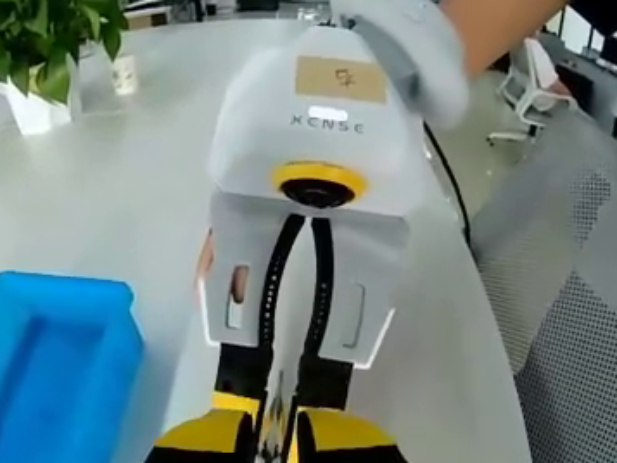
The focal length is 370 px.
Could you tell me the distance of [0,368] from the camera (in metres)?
0.178

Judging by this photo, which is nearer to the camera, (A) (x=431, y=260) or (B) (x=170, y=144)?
(A) (x=431, y=260)

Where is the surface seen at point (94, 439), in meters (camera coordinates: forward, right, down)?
(0.145, -0.111, 0.110)

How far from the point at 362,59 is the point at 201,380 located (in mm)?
201

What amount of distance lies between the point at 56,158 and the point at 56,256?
0.771 feet

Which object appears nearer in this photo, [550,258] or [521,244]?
[550,258]

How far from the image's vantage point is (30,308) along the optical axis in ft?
0.698

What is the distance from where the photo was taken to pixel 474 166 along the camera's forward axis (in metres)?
2.077

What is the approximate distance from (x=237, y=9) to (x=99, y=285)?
597.1 centimetres

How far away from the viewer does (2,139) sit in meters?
0.501

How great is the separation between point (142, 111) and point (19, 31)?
25.9cm

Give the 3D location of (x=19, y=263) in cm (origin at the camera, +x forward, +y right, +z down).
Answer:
(27.1, -27.6, 2.8)

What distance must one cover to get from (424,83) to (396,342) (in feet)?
0.612

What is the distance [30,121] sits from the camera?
482 mm

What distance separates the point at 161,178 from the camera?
1.266 feet

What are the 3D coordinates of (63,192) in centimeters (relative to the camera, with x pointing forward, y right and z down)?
(36.2, -29.0, -5.0)

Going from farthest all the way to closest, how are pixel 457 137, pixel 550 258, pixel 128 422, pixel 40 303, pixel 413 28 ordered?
pixel 457 137 → pixel 550 258 → pixel 40 303 → pixel 128 422 → pixel 413 28

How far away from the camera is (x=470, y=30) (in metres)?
0.189

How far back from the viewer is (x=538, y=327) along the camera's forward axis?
0.242 meters

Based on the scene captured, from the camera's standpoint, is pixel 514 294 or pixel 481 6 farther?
pixel 514 294

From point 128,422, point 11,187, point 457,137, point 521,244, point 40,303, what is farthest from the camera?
point 457,137

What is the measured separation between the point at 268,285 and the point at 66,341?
0.598 feet

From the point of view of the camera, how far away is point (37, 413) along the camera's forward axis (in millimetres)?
168
